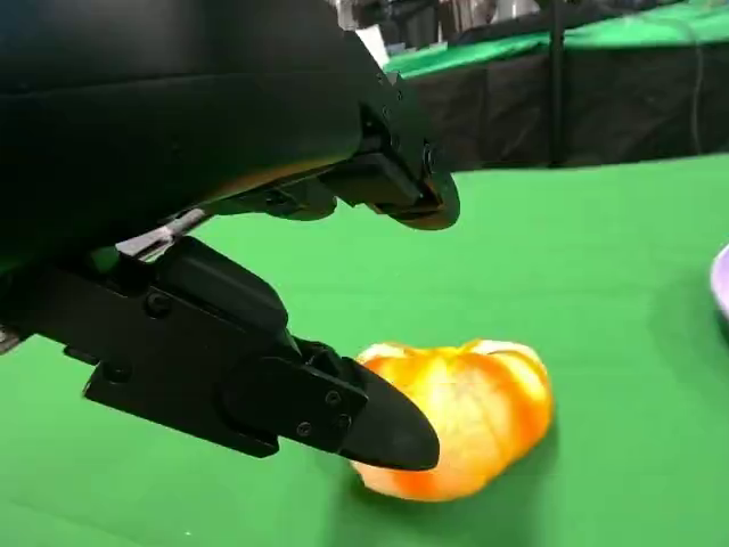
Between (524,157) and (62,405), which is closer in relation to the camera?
(62,405)

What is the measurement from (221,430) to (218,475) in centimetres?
17.0

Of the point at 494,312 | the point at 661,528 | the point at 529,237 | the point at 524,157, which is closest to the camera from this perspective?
the point at 661,528

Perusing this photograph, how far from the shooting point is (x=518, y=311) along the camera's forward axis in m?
0.304

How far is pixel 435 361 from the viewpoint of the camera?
0.202 m

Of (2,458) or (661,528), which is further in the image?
(2,458)

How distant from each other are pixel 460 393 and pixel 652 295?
0.179 meters

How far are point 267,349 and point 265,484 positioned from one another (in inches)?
6.46

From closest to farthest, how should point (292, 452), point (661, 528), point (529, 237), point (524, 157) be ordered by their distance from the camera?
point (661, 528), point (292, 452), point (529, 237), point (524, 157)

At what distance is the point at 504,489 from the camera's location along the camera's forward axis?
0.646 ft

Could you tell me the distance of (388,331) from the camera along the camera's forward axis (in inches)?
12.48

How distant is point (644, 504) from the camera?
7.01 inches

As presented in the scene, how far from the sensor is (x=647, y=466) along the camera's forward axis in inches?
7.52

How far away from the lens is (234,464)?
240 millimetres

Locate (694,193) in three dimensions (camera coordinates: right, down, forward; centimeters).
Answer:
(28.8, -7.3, 39.5)

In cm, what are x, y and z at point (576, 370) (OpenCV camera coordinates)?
(11.4, 5.3, 24.7)

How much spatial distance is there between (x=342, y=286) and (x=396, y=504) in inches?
8.40

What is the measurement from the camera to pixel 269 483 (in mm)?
224

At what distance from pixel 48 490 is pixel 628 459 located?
1.003 feet

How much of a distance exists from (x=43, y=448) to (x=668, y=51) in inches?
38.16

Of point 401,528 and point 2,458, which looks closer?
point 401,528

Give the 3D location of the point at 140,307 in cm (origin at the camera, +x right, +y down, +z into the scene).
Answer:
(-4.1, 0.6, 8.1)

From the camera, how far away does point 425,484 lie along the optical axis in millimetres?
177
